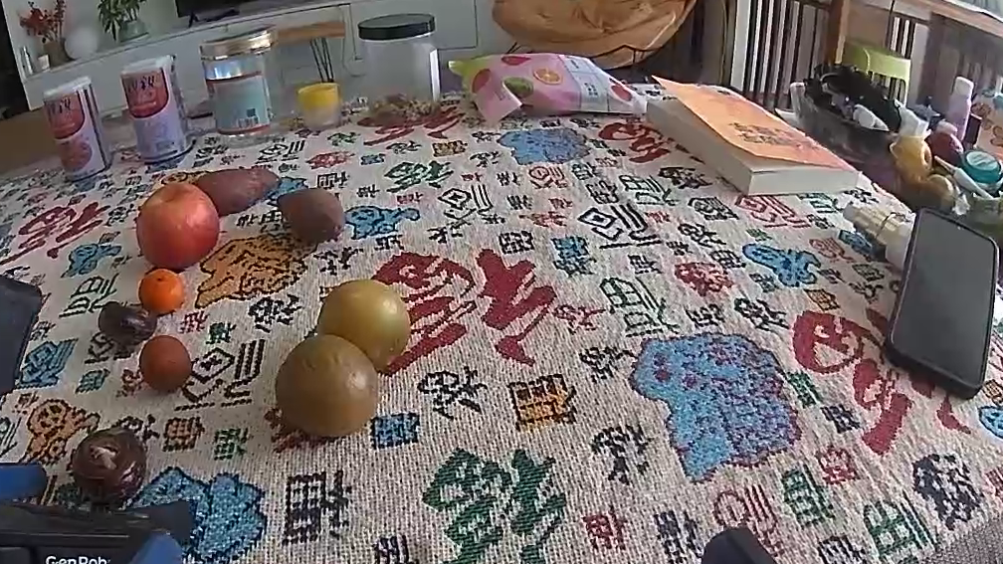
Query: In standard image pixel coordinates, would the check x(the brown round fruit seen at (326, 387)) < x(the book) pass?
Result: yes
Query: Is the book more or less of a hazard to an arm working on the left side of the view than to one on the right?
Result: less
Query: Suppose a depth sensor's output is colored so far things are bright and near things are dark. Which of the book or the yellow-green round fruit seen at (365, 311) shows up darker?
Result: the yellow-green round fruit
